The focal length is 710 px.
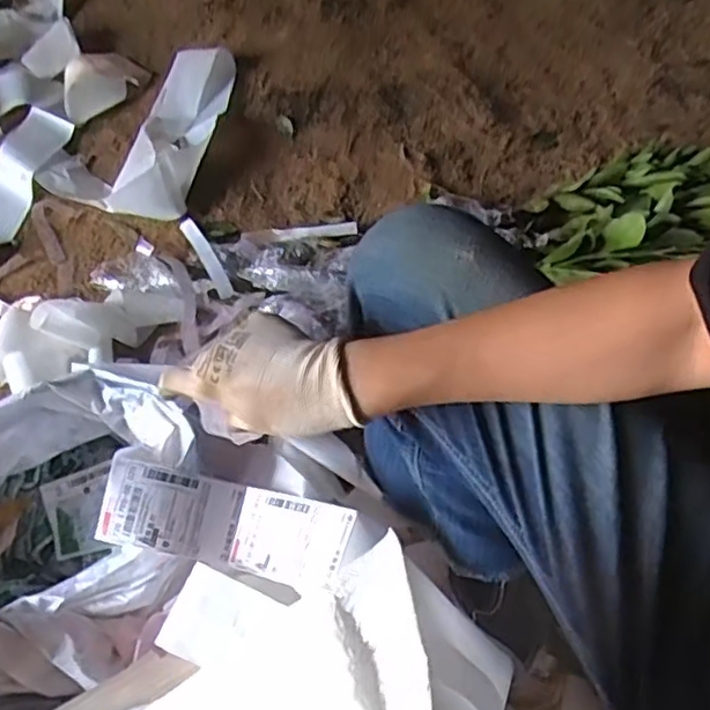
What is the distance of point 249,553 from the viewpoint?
0.659 meters

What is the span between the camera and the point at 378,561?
36.1cm

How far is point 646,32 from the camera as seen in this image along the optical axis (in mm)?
1093

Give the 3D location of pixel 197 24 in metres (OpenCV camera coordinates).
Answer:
(-0.263, -0.550, 1.193)

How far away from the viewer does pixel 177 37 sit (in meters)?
1.206

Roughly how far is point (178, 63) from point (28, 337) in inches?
20.02

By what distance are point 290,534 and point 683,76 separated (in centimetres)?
88.9

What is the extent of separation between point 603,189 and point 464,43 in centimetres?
37.3

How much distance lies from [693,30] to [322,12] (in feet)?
1.886

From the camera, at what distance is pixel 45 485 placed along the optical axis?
765 millimetres

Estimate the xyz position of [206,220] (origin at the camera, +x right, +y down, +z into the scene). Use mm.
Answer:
(-206, -187, 992)

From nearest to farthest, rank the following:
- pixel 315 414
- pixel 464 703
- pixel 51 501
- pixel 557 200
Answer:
pixel 315 414 → pixel 464 703 → pixel 51 501 → pixel 557 200

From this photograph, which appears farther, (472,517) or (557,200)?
(557,200)

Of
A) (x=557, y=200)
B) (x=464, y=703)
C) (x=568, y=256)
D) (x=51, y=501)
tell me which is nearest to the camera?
(x=464, y=703)

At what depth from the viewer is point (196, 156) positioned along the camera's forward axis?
39.69 inches

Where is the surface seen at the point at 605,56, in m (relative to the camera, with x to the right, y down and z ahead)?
(0.379, -0.452, 1.080)

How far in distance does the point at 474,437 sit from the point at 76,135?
2.781 ft

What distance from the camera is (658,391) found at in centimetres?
42.5

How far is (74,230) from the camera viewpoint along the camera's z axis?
3.330ft

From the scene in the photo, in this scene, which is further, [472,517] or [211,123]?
[211,123]

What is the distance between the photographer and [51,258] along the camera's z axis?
3.279 ft

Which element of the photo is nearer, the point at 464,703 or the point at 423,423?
the point at 423,423

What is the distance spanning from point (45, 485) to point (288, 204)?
492mm
